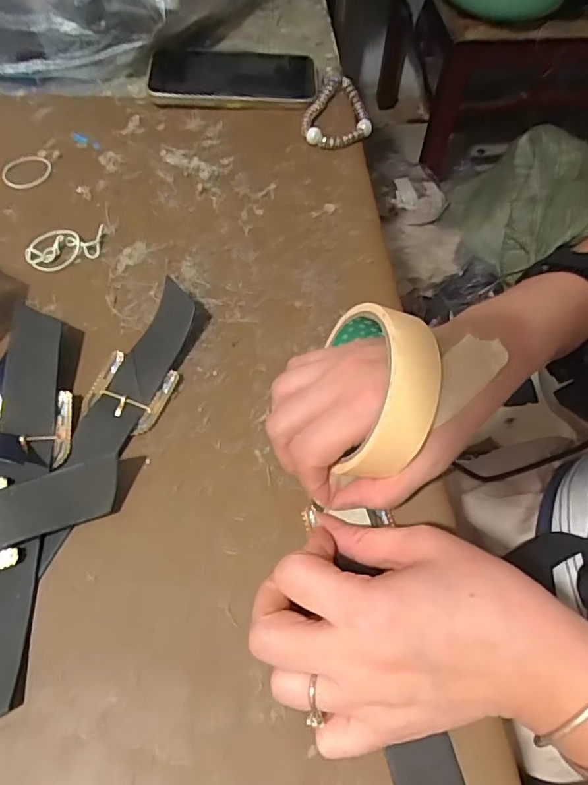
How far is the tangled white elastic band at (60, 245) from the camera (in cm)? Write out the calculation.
Opposite edges: (24, 255), (105, 235)
Actual size ≈ 6.2 cm
Size in the image = √((105 − 24)² + (255 − 235)²) = 83 px
Focal length ≈ 520 px
Distance from the camera = focal length × actual size / size in the image = 520 × 6.2 / 83 = 38.8 cm
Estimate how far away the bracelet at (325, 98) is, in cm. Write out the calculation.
Opposite edges: (337, 73), (337, 149)
Actual size ≈ 7.0 cm
Size in the image = 149 − 73 = 76 px
Distance from the camera = focal length × actual size / size in the image = 520 × 7.0 / 76 = 47.9 cm
